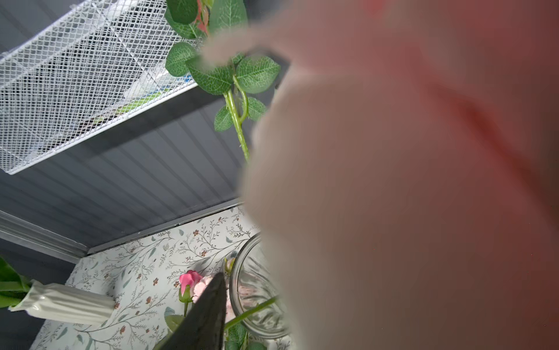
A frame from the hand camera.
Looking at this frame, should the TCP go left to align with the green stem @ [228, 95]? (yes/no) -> yes
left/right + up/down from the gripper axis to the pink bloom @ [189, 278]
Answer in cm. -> left 18.5cm and down 30.8cm
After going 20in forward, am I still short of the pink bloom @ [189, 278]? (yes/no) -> no
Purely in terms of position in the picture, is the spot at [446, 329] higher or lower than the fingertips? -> lower
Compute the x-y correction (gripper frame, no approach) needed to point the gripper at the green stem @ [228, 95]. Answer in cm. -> left 4.2cm and up 6.5cm
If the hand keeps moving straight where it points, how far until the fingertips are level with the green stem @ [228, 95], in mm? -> around 132mm
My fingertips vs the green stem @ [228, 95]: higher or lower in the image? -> lower
